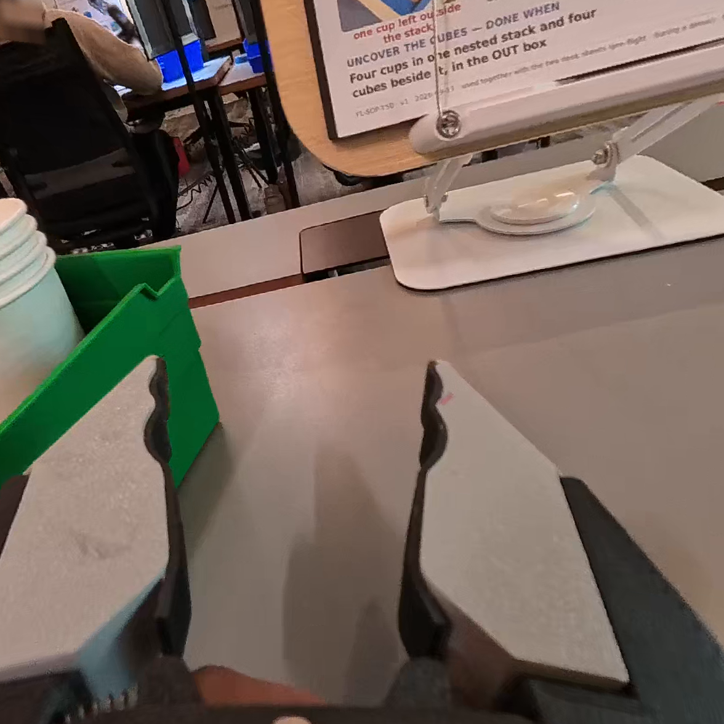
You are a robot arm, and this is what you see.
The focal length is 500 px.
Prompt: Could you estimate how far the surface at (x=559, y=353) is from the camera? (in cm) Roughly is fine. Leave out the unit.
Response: 29

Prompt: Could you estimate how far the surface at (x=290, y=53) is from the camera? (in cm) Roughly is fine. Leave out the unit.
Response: 26

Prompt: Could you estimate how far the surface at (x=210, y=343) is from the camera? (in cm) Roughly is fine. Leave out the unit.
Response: 35

